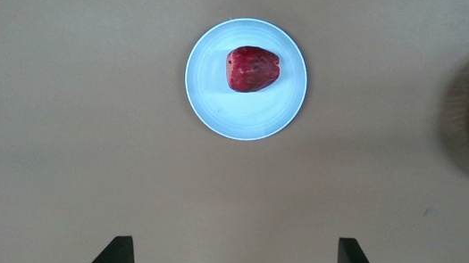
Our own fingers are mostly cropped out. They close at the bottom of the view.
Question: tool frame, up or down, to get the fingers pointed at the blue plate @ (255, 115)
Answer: Go up.

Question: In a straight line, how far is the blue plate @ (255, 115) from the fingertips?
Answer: About 0.439 m straight-line.

